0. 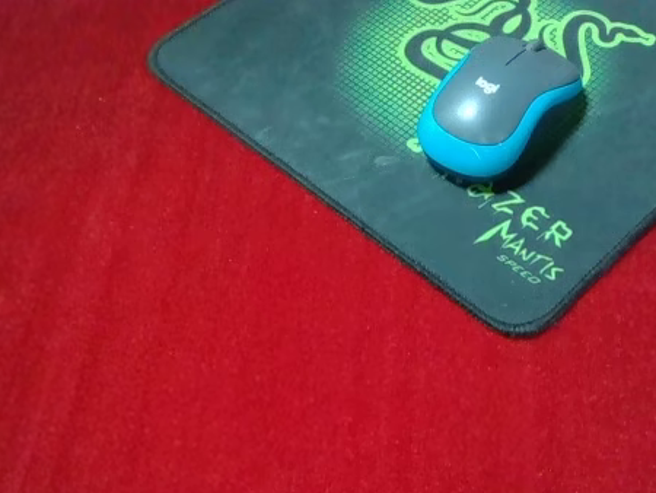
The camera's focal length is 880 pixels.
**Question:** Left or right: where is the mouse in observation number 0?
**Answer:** right

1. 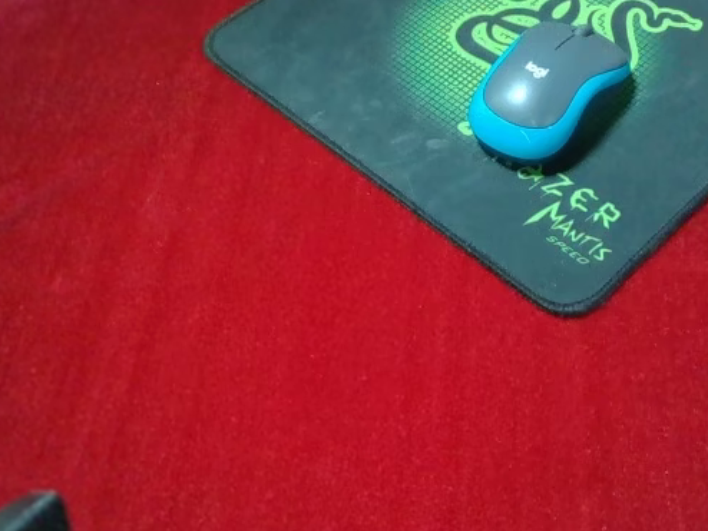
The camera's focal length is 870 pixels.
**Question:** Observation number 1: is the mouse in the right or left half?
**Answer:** right

